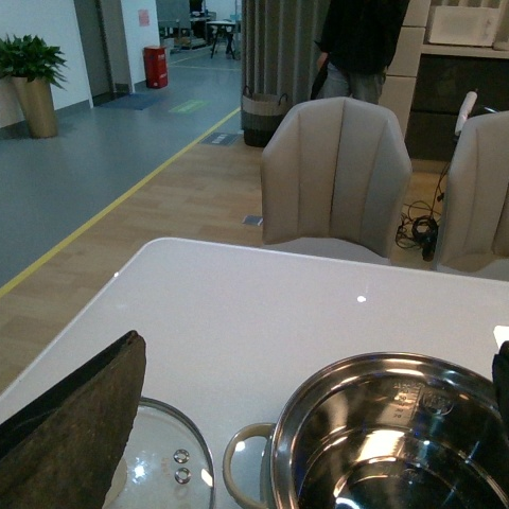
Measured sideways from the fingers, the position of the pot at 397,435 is 0.105 metres to the right.
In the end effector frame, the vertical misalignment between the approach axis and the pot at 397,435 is 0.276 metres down.
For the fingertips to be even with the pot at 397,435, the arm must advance 0.187 metres.
